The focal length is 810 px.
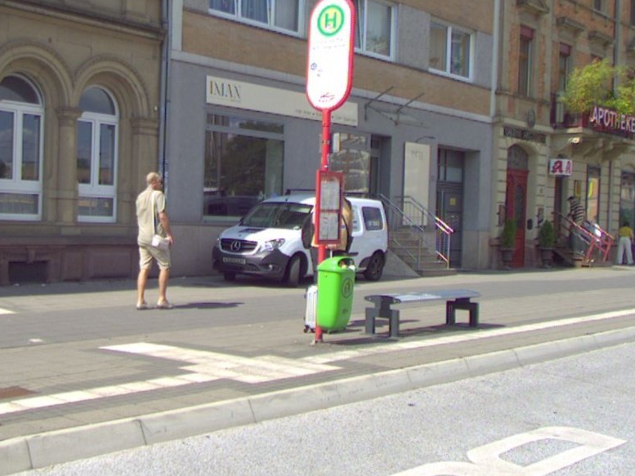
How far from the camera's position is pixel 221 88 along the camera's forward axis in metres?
17.4

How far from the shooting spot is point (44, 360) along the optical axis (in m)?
6.92

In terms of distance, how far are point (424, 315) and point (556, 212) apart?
19691mm

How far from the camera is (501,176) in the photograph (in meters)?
27.0

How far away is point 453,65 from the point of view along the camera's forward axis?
82.9 feet

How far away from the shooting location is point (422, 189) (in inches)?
931

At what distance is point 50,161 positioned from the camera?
14.4 meters

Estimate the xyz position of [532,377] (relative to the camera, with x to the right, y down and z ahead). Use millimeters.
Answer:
(1936, 1249, 8098)

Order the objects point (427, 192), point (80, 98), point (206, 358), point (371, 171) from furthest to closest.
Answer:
point (427, 192) → point (371, 171) → point (80, 98) → point (206, 358)

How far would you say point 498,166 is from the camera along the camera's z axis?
1076 inches

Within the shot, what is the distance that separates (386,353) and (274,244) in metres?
7.76

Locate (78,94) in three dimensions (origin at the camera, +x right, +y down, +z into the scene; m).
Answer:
(-4.41, -2.59, 14.58)

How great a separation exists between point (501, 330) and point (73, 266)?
306 inches

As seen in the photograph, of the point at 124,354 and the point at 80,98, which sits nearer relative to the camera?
the point at 124,354

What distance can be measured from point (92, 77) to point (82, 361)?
9.27 metres

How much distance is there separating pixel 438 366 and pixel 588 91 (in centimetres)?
2383

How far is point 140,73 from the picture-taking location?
51.0 feet

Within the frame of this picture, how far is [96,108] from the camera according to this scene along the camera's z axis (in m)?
16.9

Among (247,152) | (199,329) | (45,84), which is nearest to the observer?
(199,329)

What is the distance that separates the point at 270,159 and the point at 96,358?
42.1 ft

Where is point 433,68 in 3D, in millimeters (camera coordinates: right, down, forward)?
(3156, -4624, 24084)

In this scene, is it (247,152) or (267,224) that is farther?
(247,152)

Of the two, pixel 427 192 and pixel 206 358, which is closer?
pixel 206 358
